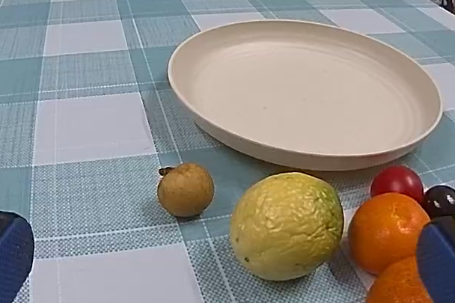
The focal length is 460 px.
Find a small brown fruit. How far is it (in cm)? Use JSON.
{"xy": [186, 189], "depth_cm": 27.6}
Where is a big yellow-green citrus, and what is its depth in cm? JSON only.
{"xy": [286, 227], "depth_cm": 22.1}
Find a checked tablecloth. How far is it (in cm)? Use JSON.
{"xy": [87, 139], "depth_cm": 35.6}
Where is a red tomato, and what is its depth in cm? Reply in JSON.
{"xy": [396, 182], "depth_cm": 28.5}
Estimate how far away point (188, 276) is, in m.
0.248
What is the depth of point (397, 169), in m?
0.295
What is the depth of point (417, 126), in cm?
36.9
